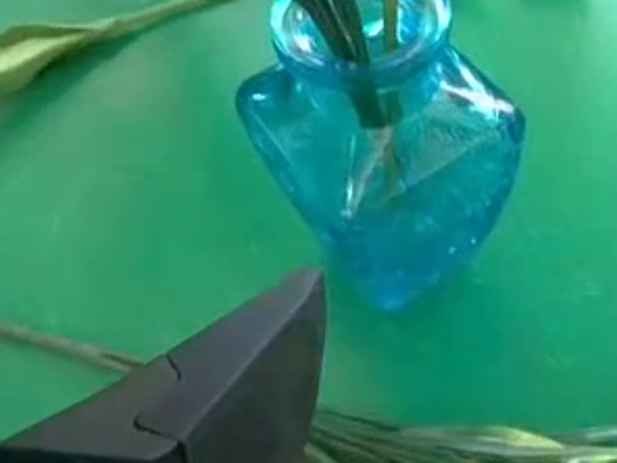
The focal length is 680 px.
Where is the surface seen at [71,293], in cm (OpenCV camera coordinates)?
(-9.2, 2.4, 29.6)

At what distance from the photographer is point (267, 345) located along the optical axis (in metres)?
0.080

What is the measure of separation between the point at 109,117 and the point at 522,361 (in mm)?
221

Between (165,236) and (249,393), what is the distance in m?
0.233

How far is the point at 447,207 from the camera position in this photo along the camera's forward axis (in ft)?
0.647

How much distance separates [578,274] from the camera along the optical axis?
25.5 centimetres

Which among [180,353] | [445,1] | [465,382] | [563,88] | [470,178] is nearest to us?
[180,353]

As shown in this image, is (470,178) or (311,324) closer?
(311,324)

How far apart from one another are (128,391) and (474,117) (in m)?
0.137

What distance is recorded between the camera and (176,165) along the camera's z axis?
319 millimetres

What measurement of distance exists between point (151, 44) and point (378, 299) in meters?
0.195

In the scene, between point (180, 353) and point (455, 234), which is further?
point (455, 234)

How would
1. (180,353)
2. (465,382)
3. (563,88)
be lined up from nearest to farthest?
(180,353) → (465,382) → (563,88)

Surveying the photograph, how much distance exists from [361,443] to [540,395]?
0.066m

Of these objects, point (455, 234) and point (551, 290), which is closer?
point (455, 234)

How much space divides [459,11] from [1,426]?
26.8cm

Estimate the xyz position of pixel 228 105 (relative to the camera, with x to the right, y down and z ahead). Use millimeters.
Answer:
(-37, -60, 332)

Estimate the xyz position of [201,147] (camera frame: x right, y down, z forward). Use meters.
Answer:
(-0.047, -0.039, 0.322)

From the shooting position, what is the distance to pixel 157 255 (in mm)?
298

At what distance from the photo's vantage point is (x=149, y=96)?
1.128 ft

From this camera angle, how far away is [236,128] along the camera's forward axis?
324mm

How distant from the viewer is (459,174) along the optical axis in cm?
18.9

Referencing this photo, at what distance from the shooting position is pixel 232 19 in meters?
0.362
